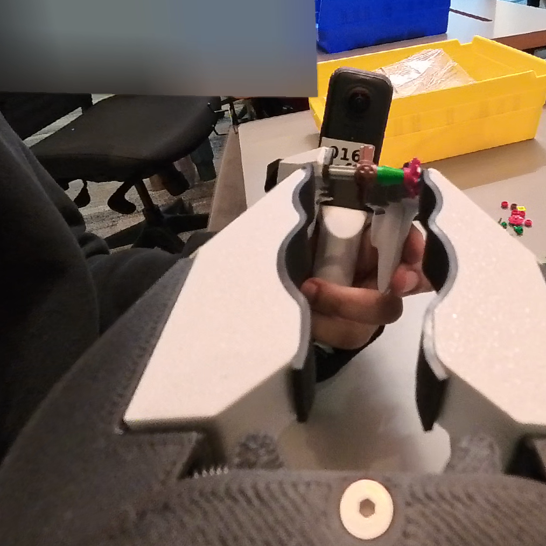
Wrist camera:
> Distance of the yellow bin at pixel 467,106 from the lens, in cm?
47.4 centimeters.
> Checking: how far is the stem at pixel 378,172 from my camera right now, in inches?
5.5 inches.
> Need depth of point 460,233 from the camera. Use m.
0.093 meters.
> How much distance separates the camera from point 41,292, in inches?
10.2 inches.
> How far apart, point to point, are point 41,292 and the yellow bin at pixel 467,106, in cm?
46.4 centimeters.
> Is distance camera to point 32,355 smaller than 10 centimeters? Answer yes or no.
No.
